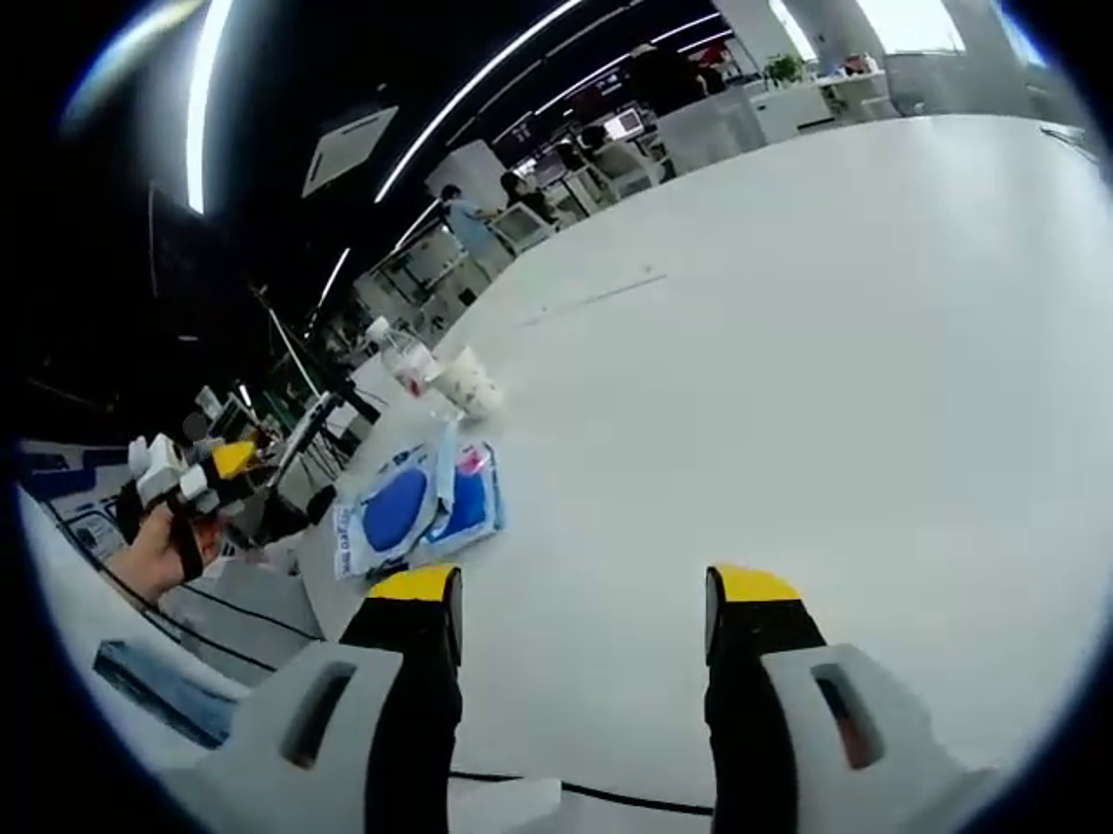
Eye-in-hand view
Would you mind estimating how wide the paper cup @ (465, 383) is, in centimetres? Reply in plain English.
In reality, the paper cup @ (465, 383) is 5.4 centimetres wide.

